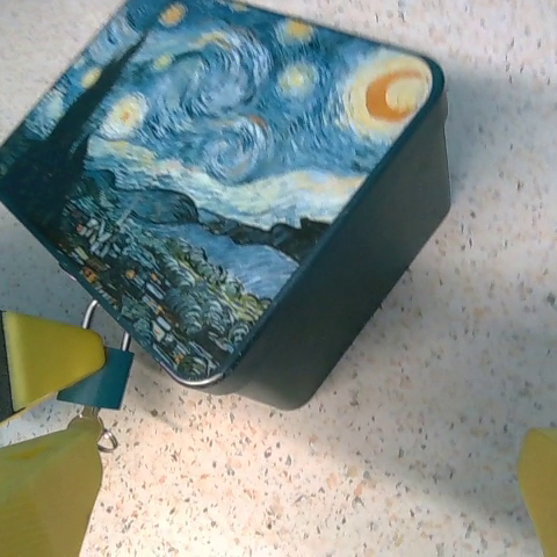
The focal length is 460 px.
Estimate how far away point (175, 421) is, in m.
0.21
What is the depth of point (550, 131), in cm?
20.1
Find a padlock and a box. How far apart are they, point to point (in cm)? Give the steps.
Padlock: pixel (103, 378), depth ≈ 18.3 cm
Box: pixel (231, 187), depth ≈ 15.3 cm
Gap across the image ≈ 9.1 cm
Depth gap = 18.3 − 15.3 = 3.0 cm
Total distance = √(gap across the image² + depth gap²) = √(9.1² + 3.0²) = 9.6 cm
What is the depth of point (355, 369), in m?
0.19
